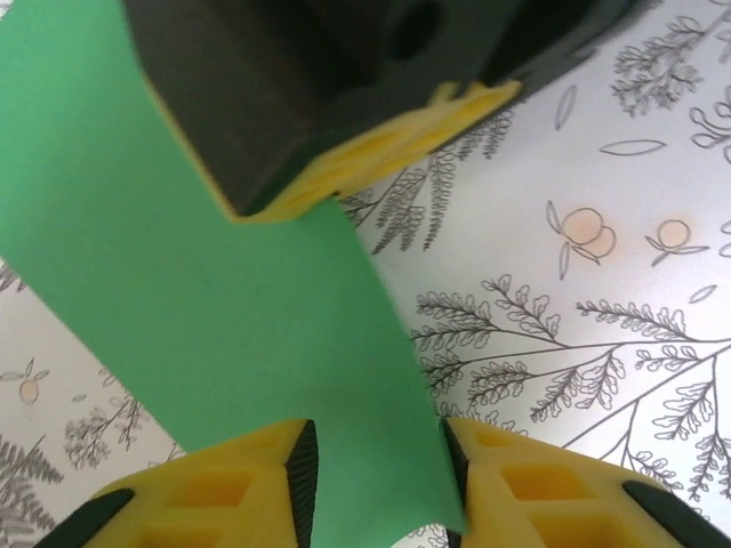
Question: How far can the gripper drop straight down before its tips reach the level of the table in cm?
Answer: Roughly 3.1 centimetres.

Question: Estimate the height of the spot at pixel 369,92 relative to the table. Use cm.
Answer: Roughly 7.5 centimetres.

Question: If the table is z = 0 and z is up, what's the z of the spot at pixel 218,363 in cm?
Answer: Roughly 0.0 centimetres.

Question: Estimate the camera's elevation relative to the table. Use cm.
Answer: Roughly 12.0 centimetres.

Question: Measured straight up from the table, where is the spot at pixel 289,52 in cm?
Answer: Roughly 7.8 centimetres.

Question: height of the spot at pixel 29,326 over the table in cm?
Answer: Roughly 0.0 centimetres.

